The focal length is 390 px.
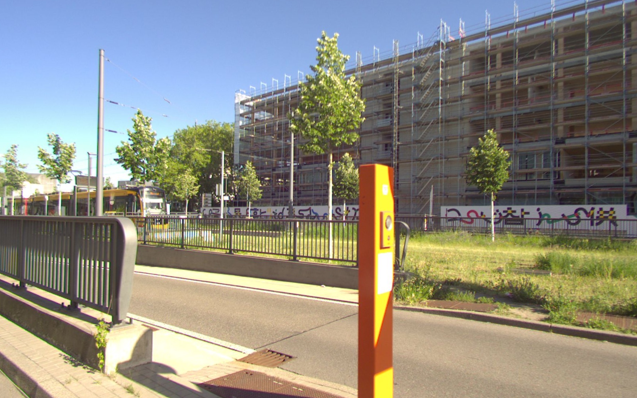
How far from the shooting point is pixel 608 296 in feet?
23.2

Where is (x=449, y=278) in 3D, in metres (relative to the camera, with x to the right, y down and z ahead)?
(2.91, 1.72, 9.00)

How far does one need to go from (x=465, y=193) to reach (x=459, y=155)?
4.23 metres

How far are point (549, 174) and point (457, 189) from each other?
8.63 metres

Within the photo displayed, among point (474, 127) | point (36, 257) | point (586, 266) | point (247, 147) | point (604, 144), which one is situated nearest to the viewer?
point (36, 257)

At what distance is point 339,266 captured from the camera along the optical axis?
8.80 metres

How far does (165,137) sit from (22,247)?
41.4 ft

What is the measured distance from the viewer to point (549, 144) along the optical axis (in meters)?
39.5

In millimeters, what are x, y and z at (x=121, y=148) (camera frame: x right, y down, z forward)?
(-8254, -2036, 16033)

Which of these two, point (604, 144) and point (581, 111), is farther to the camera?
point (581, 111)

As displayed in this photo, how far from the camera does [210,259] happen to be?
11.4m

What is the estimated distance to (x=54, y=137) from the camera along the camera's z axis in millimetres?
22759

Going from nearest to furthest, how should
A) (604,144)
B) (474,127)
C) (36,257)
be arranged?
(36,257)
(604,144)
(474,127)

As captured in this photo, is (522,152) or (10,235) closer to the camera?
(10,235)

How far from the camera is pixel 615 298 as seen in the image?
6869 millimetres

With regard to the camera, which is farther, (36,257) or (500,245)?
(500,245)

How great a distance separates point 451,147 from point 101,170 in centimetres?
3635

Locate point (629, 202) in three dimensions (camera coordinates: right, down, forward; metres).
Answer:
(26.40, 0.32, 35.46)

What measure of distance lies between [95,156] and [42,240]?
2163 centimetres

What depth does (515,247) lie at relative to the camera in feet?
62.9

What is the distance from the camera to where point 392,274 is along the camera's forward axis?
7841 mm

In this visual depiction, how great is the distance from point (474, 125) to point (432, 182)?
7554 mm

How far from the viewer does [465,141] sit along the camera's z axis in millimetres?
44153
